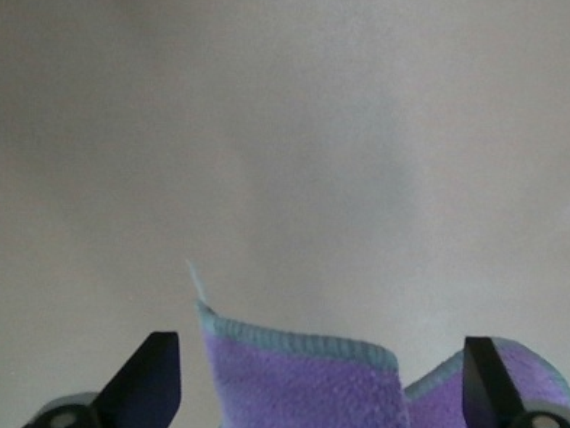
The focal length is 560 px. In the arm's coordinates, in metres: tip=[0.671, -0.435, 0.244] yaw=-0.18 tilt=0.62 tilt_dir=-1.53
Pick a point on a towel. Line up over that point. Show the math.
Towel: pixel (321, 424)
Spot straight below the gripper: (321, 374)
Gap right in the picture ≈ -0.002 m
Gap up in the picture ≈ 0.002 m
Picture right, in the arm's axes = (cos(yaw), sin(yaw)) = (cos(-0.18), sin(-0.18)) = (0.984, -0.179)
Picture up, in the arm's axes = (-sin(yaw), cos(yaw)) = (0.179, 0.984)
Move = gap right · picture right + gap up · picture up = -0.002 · (0.984, -0.179) + 0.002 · (0.179, 0.984) = (-0.002, 0.002) m
Goal = tip + move = (0.671, -0.435) + (-0.002, 0.002) = (0.669, -0.433) m
Length of the move = √((-0.002)² + 0.002²) = 0.003 m
Lined up already (within 0.02 m)? 0.003 < 0.02, so yes
